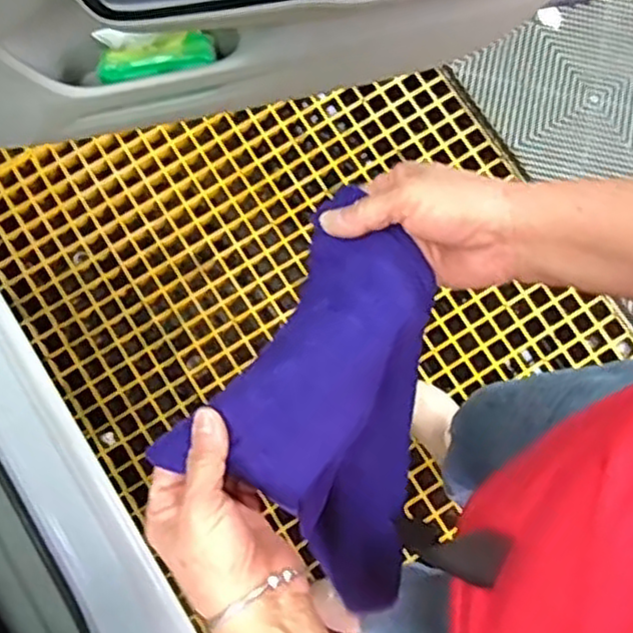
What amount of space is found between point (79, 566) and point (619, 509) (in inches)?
29.32

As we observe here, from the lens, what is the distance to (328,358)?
41.5 cm

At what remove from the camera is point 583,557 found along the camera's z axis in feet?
1.065

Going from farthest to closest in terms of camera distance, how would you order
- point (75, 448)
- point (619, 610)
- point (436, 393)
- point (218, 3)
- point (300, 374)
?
point (436, 393) → point (75, 448) → point (218, 3) → point (300, 374) → point (619, 610)

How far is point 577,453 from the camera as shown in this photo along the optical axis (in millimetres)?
402

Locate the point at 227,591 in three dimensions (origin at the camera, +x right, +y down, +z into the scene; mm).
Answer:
(-45, 138, 361)

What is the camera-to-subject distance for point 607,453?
36.8 centimetres

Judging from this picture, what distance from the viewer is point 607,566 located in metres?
0.303

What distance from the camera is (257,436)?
41.2cm

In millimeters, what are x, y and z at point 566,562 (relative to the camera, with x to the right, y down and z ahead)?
(113, 112, 339)

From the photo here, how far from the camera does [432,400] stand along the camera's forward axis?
4.241 feet

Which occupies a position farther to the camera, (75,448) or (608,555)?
(75,448)

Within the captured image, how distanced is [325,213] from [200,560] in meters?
0.209

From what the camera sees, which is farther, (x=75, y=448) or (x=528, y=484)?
(x=75, y=448)

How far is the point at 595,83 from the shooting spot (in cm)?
146.8

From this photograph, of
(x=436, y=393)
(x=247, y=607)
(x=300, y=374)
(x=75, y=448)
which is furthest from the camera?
(x=436, y=393)

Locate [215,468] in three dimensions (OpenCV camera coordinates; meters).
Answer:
(-0.054, 0.082, 0.387)

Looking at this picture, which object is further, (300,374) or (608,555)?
(300,374)

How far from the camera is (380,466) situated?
1.756ft

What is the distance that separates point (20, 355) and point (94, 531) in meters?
0.276

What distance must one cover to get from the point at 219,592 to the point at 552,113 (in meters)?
1.308

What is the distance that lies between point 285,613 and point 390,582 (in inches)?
7.53

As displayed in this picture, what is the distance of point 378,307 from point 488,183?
0.296 feet
